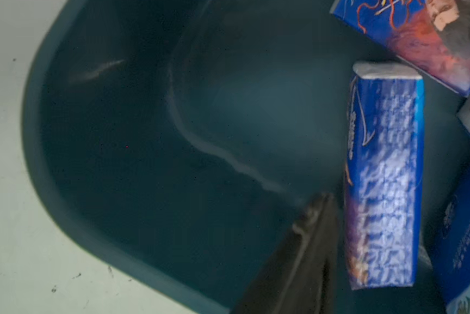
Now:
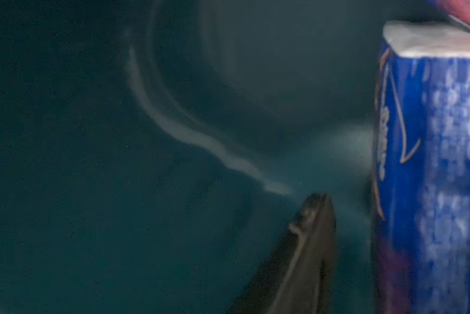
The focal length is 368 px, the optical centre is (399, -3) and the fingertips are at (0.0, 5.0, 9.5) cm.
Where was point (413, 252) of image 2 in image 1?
[369, 204]
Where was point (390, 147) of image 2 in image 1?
[356, 137]
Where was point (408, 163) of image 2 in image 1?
[367, 145]
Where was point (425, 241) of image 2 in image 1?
[377, 197]
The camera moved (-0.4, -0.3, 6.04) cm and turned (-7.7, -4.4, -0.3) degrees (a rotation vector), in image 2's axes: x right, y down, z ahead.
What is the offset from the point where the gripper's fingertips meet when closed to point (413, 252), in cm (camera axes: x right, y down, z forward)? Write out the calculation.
Same point in image 1: (369, 204)
Lens distortion: small
Without the rotation = (369, 204) rotated by (7.7, 4.4, 0.3) degrees = (397, 143)
Parallax in y = 143 - 252 = -109 px
Pixels from centre = 143 - (-3) = 146 px
Depth = (focal length * move down - pixels from centre * move ahead) / parallax = (368 * (-0.3) - 146 * 6.04) / (-109) = (-110.4 - 881.84) / (-109) = -992.24 / (-109) = 9.1 cm
Right of the camera ≈ 0.3 cm
Down from the camera ≈ 5.9 cm
From the fingertips = (right, down, depth) - fingertips = (0.3, 5.9, 9.1) - (0.0, 5.0, 9.5) = (0.3, 0.9, -0.4) cm
If I closed now, would that point be between the fingertips? yes
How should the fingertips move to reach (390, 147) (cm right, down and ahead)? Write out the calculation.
Same point in image 1: (356, 137)
Lens distortion: small
Without the rotation = (356, 137) rotated by (7.7, 4.4, 0.3) degrees = (385, 82)
Parallax in y = 82 - 147 = -65 px
Pixels from centre = 82 - (-3) = 85 px
Depth = (focal length * move down - pixels from centre * move ahead) / parallax = (368 * (-0.3) - 85 * 6.04) / (-65) = (-110.4 - 513.4) / (-65) = -623.8 / (-65) = 9.6 cm
Right of the camera ≈ -0.2 cm
Down from the camera ≈ 3.7 cm
From the fingertips = (right, down, depth) - fingertips = (-0.2, 3.7, 9.6) - (0.0, 5.0, 9.5) = (-0.2, -1.3, 0.1) cm
If I closed now, would that point be between the fingertips? maybe
